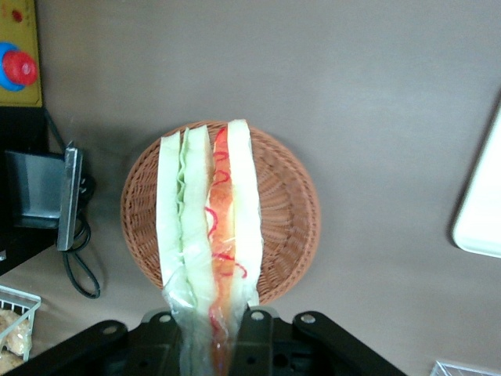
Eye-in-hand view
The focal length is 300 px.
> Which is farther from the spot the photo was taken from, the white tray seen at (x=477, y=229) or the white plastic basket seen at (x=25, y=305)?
the white plastic basket
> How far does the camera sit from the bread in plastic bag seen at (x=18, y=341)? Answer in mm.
around 555 millimeters
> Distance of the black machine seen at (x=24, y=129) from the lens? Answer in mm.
around 433 millimeters
